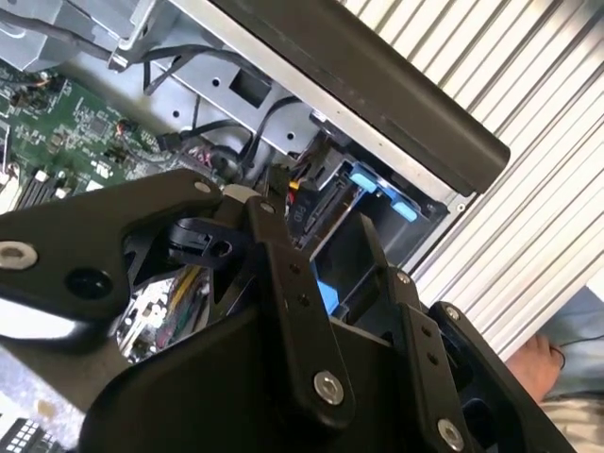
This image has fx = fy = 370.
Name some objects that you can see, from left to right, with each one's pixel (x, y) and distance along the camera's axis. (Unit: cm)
green circuit board: [65, 134], 32.7 cm
black cable: [84, 44], 20.4 cm
black cable: [146, 80], 22.5 cm
black cable: [184, 54], 23.3 cm
black cable: [202, 129], 32.0 cm
black cable: [249, 151], 26.8 cm

